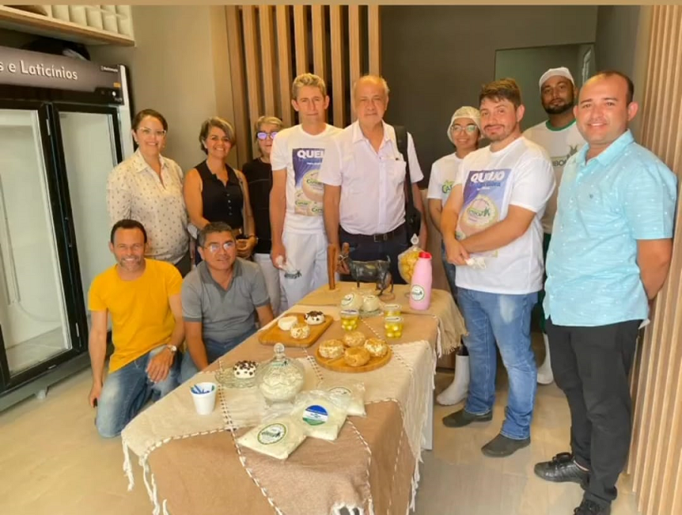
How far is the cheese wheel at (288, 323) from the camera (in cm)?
181.0
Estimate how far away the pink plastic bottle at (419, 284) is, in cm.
200.0
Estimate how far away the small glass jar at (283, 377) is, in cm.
136.0
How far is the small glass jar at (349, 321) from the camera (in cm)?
181.7
